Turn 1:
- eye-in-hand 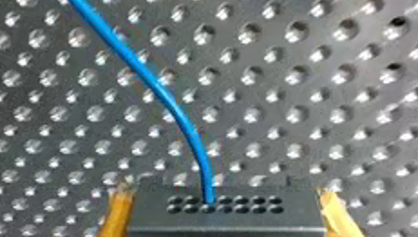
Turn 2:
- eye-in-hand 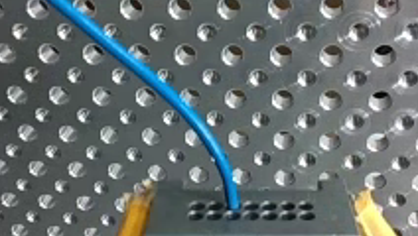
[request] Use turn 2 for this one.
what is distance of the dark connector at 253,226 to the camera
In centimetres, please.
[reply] 11.3 cm
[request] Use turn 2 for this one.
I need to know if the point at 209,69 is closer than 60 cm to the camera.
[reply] yes
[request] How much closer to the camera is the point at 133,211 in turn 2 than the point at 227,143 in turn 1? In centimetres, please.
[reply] 13.9 cm
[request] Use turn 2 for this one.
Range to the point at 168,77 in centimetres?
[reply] 25.6 cm
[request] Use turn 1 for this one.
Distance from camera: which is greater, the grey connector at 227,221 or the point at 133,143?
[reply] the point at 133,143
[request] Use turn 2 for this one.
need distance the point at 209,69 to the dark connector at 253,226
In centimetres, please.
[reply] 14.3 cm
